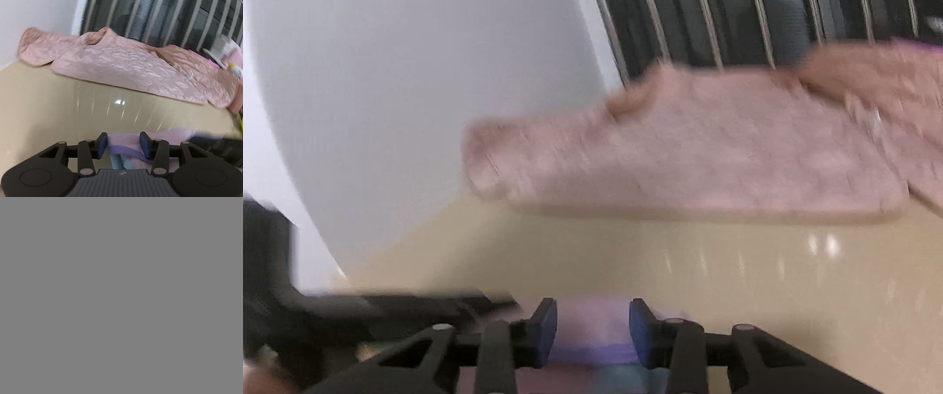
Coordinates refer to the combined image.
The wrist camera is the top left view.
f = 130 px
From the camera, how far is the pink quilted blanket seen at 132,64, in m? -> About 0.459m
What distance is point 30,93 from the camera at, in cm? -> About 20.7cm
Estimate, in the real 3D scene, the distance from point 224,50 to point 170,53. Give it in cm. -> About 41.8cm
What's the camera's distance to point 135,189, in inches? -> About 1.7in
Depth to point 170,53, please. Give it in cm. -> About 66.1cm
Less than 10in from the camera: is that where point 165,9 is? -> No
